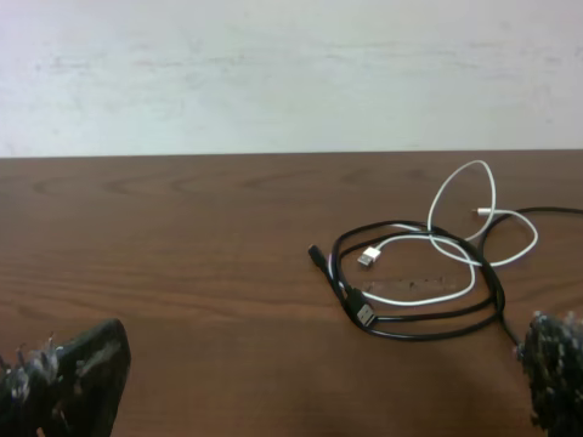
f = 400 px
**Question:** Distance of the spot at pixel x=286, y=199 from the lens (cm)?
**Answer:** 49.4 centimetres

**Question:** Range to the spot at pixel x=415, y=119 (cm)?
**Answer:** 56.4 centimetres

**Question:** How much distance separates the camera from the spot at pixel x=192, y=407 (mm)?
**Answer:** 267 millimetres

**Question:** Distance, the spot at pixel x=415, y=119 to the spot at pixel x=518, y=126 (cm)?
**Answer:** 15.2 centimetres

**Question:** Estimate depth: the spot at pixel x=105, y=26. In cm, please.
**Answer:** 54.9 centimetres

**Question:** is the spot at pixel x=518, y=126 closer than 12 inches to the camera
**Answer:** No

